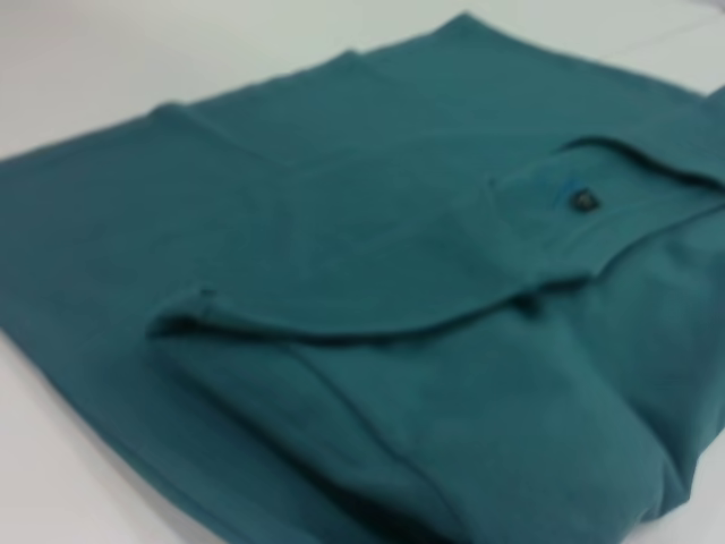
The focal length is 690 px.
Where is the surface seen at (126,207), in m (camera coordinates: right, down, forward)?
(-0.131, -0.039, 0.396)

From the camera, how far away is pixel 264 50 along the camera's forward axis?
0.634 m

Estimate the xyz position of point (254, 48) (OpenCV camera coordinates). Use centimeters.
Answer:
(-9.3, -21.1, 63.9)

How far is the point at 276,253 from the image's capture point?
14.31 inches

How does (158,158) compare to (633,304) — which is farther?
(158,158)

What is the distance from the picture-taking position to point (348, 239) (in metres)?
0.374

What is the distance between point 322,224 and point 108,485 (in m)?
0.188

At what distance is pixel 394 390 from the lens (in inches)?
10.81

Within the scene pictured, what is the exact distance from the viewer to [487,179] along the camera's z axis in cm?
43.3

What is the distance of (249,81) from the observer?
0.572 m

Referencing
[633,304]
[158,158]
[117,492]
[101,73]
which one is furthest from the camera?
[101,73]

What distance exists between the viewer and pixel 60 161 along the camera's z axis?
0.440 metres

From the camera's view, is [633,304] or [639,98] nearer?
[633,304]

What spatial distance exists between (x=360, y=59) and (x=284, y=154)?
0.655ft

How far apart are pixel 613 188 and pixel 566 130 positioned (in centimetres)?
8.3

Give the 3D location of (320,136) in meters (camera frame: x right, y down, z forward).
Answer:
(-0.025, -0.099, 0.485)

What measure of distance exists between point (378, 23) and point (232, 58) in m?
0.178

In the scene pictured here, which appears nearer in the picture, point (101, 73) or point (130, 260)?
point (130, 260)

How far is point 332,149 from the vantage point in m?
0.469

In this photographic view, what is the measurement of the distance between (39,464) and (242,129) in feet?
0.975

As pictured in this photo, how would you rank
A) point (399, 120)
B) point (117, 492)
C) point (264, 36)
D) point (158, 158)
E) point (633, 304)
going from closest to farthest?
point (117, 492), point (633, 304), point (158, 158), point (399, 120), point (264, 36)

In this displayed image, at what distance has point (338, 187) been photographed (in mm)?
423

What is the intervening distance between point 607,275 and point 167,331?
0.218 meters
